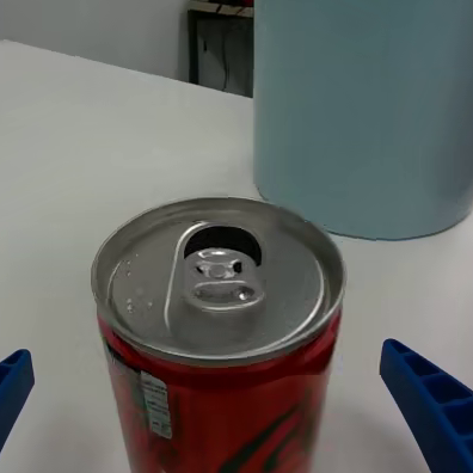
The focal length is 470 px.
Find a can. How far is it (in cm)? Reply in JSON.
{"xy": [221, 401], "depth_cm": 8.5}
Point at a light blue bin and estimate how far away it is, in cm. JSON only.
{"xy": [378, 42], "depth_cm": 21.5}
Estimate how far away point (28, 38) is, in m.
1.30
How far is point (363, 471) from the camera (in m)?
0.16
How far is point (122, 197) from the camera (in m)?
0.32
